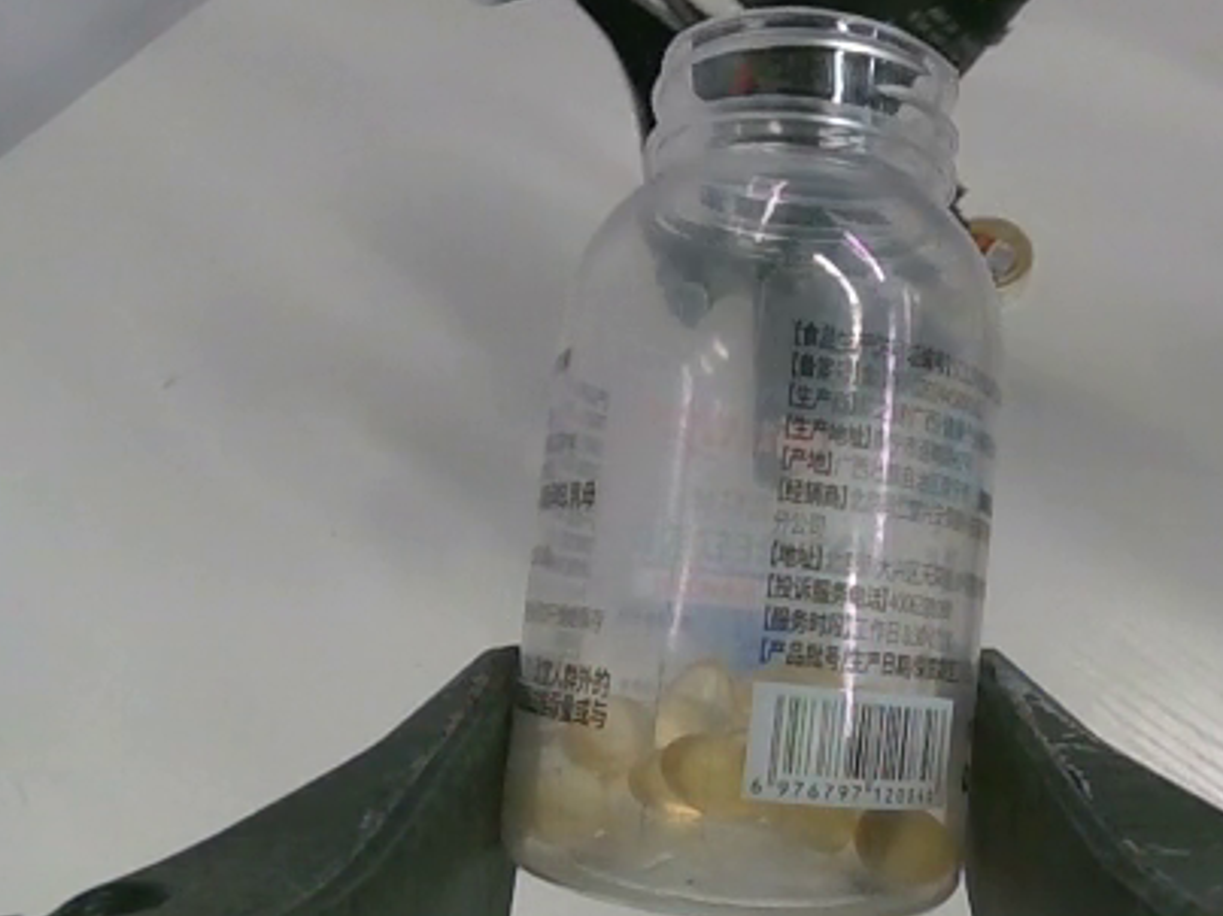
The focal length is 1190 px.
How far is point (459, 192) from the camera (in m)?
0.55
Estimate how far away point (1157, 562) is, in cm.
45.5
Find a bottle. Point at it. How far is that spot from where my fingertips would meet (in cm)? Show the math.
Where the fingertips would meet: at (748, 675), depth ≈ 14.9 cm
Bottle: at (769, 450), depth ≈ 12.0 cm
Forward = object depth - fingertip depth = 12.0 - 14.9 = -2.9 cm
Right of the fingertips ≈ 0.2 cm
Down from the fingertips ≈ -2.6 cm
Total distance = √(forward² + right² + down²) = √((-2.9)² + 0.2² + (-2.6)²) = 3.9 cm
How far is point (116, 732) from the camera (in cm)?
45.4
